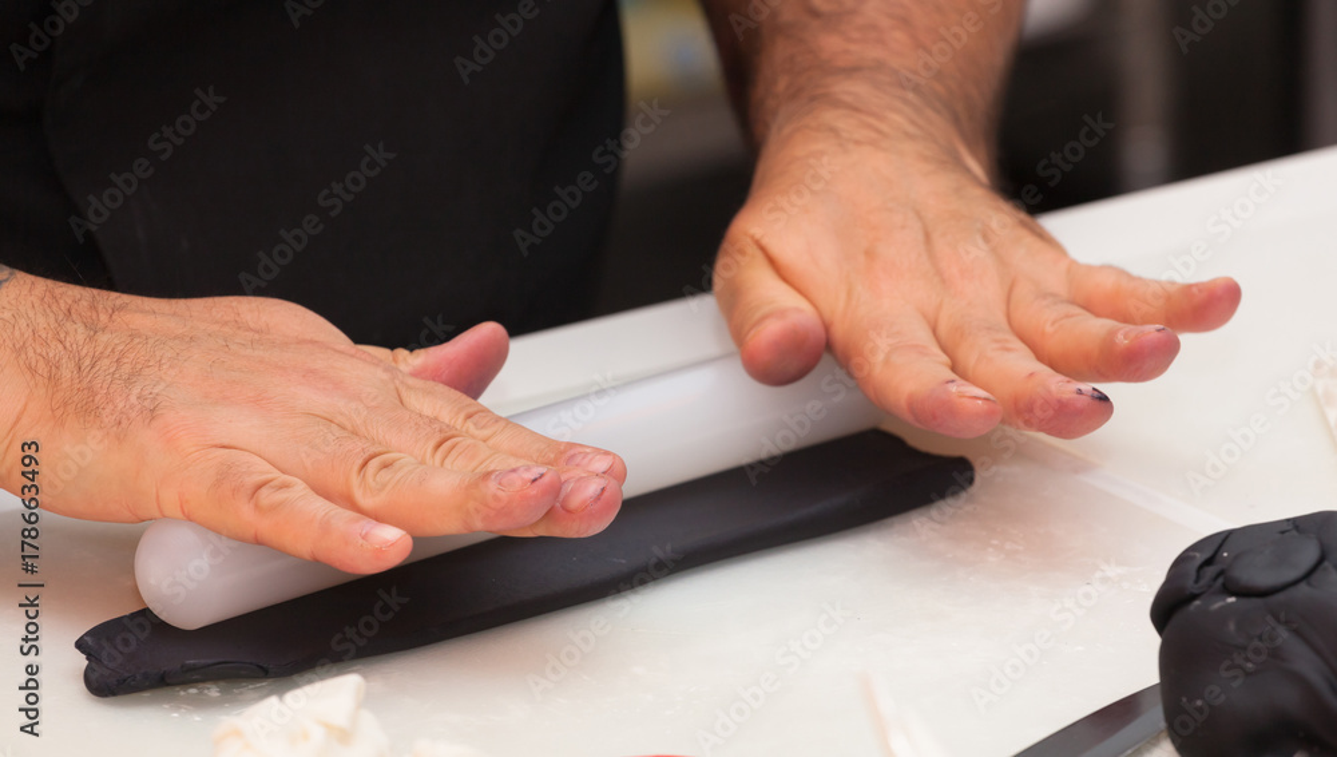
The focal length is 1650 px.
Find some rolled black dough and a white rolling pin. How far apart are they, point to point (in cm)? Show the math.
Rolled black dough: at (536, 571), depth: about 46.9 cm
White rolling pin: at (600, 419), depth: about 50.9 cm
Difference across the image: about 4.5 cm
Depth difference = 50.9 - 46.9 = 4.0 cm
Total distance = sqrt(difference across the image^2 + depth difference^2) = sqrt(4.5^2 + 4.0^2) = 6.0 cm
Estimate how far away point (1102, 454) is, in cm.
52.8
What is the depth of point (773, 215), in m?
0.61
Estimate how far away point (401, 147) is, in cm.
73.3
